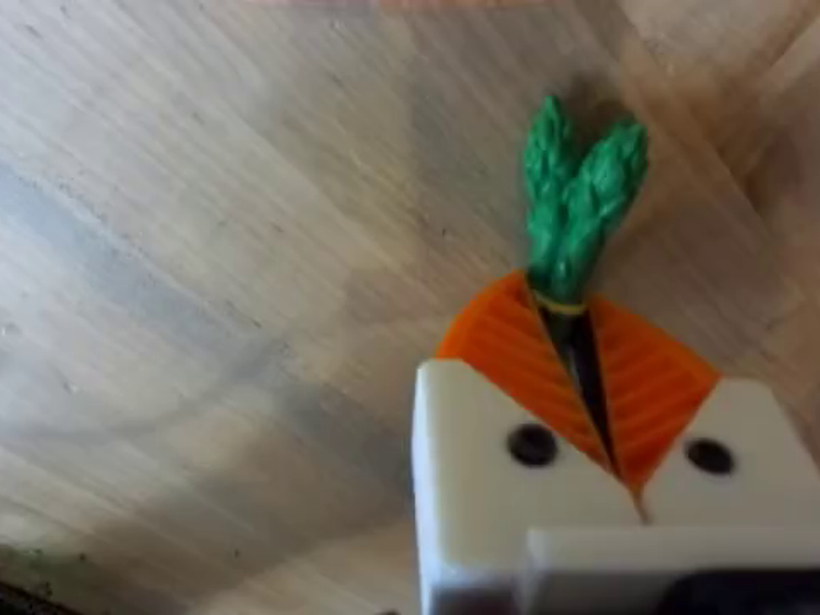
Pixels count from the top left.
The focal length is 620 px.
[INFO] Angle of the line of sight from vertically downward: 24 deg
